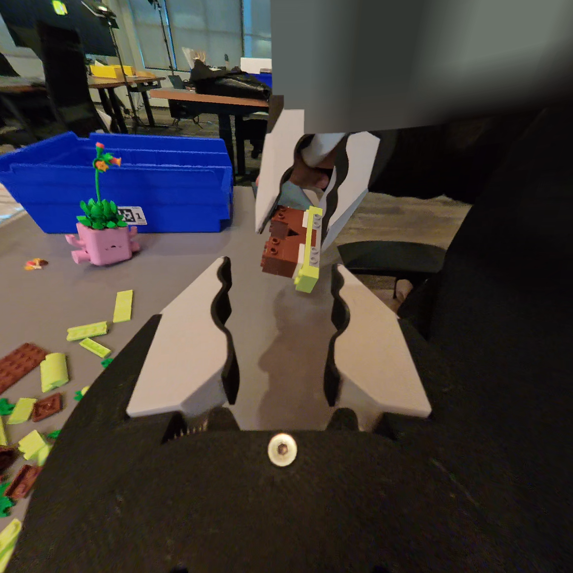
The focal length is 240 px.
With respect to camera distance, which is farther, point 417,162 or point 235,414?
point 417,162

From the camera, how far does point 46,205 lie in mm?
340

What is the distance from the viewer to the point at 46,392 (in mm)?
198

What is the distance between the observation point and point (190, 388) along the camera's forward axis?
6.6cm

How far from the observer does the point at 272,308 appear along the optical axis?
11.25 inches

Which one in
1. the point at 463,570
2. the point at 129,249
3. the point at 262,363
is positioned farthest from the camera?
the point at 129,249

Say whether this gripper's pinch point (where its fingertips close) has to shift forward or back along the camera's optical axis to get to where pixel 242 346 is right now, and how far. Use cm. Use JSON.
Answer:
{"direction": "forward", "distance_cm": 9.0}

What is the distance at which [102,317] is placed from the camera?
25.9cm

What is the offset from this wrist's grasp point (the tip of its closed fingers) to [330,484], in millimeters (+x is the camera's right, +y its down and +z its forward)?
(8, 52, -107)

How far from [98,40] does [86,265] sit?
6.132 metres

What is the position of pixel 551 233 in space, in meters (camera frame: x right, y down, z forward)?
(0.180, -0.036, 0.163)

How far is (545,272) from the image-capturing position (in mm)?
161

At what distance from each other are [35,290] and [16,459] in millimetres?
199

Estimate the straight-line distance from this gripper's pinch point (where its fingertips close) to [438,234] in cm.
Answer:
217.7

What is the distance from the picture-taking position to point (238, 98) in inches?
51.27

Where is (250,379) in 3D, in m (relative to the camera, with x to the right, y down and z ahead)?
(-0.033, 0.084, 0.218)

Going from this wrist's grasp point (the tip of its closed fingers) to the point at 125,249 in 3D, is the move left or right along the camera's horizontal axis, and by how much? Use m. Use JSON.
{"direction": "left", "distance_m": 0.216}

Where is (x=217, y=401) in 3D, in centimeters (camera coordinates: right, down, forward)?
(-2.0, 3.3, 6.9)

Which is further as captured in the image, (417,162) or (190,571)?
(417,162)

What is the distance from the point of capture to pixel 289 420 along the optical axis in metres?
0.194

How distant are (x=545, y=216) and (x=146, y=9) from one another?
777.2cm

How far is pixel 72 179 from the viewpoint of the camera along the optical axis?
0.317 metres

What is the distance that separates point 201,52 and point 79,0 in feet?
13.146

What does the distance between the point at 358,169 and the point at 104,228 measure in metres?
0.303

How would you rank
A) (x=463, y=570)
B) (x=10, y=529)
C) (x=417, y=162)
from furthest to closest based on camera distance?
(x=417, y=162) > (x=10, y=529) > (x=463, y=570)

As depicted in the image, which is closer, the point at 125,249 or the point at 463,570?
the point at 463,570

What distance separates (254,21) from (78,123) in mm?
5459
